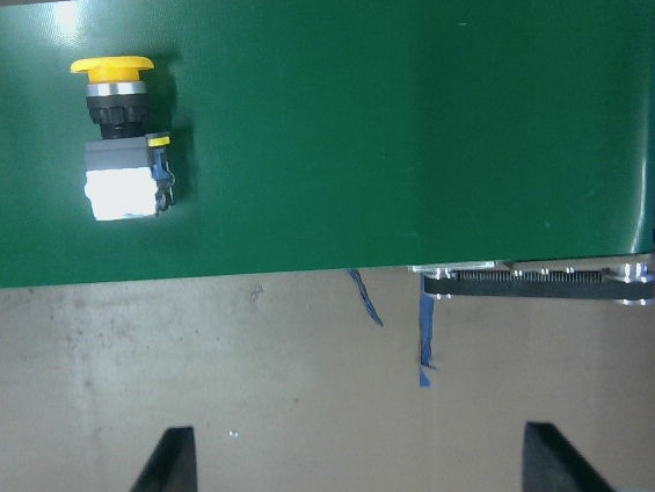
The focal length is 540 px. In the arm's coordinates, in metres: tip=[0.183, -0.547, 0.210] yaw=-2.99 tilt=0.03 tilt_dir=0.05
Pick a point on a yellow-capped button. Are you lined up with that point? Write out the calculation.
Yellow-capped button: pixel (103, 69)
Going straight down, the gripper lands at: (344, 291)
Offset right in the image ≈ -0.119 m
Offset up in the image ≈ 0.136 m
Image right, in the arm's axes = (cos(yaw), sin(yaw)) = (cos(-2.99), sin(-2.99)) = (-0.989, -0.151)
Image up, in the arm's axes = (-sin(yaw), cos(yaw)) = (0.151, -0.989)
Move = offset right × image right + offset up × image up = -0.119 × (-0.989, -0.151) + 0.136 × (0.151, -0.989) = (0.138, -0.117) m
Target = tip + move = (0.183, -0.547) + (0.138, -0.117) = (0.321, -0.664) m
Length of the move = √(0.138² + (-0.117)²) = 0.181 m
Lined up (within 0.02 m)? 0.181 ≥ 0.02, so no
